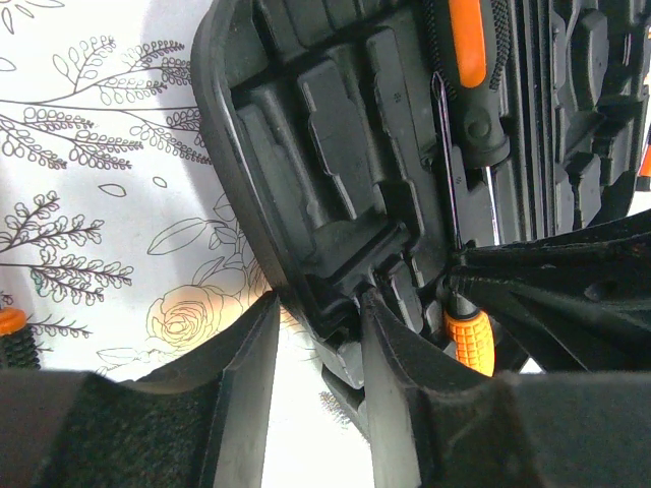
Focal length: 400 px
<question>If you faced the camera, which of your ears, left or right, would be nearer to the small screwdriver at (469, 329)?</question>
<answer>left</answer>
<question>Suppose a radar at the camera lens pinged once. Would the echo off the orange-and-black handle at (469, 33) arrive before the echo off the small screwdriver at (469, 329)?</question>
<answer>yes</answer>
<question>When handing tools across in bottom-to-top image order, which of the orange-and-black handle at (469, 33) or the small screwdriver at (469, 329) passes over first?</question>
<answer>the small screwdriver</answer>
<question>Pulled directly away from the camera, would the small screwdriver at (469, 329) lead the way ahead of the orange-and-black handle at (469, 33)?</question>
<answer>yes</answer>
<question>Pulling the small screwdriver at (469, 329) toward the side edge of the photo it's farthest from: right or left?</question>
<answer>left</answer>
